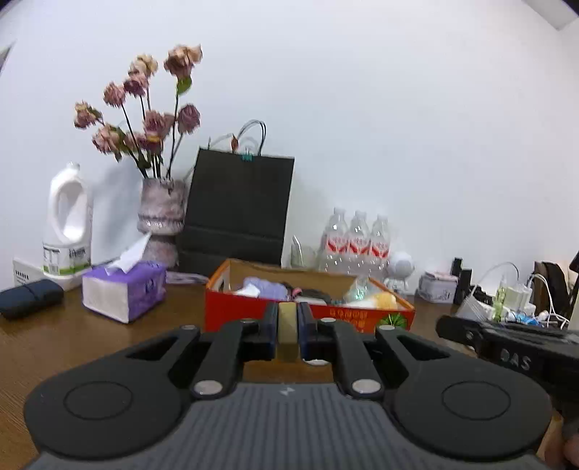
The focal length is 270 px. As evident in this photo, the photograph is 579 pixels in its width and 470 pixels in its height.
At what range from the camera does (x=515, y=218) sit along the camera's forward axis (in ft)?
2.46

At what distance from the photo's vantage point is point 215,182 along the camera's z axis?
0.63m

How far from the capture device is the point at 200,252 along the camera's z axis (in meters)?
0.64

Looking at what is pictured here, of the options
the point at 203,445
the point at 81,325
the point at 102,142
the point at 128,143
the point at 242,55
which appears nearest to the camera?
the point at 203,445

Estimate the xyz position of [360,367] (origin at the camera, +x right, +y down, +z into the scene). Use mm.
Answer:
(20, 34, 66)

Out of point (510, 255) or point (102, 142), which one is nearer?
point (102, 142)

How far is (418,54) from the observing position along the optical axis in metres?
0.69

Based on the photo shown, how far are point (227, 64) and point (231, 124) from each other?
0.22m

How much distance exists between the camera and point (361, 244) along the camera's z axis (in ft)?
2.32

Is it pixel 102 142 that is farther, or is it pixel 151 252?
pixel 151 252

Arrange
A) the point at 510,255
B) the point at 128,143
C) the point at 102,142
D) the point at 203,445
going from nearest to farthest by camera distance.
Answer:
the point at 203,445, the point at 102,142, the point at 128,143, the point at 510,255

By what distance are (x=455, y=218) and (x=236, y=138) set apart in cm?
70.5

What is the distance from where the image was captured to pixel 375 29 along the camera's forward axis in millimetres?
679

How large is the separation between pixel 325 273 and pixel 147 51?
3.099 ft

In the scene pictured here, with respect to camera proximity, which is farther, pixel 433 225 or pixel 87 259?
pixel 433 225

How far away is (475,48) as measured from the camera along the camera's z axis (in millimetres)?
678

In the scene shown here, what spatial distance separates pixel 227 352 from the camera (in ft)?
0.24

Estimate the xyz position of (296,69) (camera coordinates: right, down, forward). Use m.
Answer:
(0.026, -0.525, 0.700)

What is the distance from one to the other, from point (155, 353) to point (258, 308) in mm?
297

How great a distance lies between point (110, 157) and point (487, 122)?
133.2 centimetres

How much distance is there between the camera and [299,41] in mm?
687

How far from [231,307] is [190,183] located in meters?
0.44

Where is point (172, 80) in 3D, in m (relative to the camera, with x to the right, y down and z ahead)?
(-0.373, -0.522, 0.701)
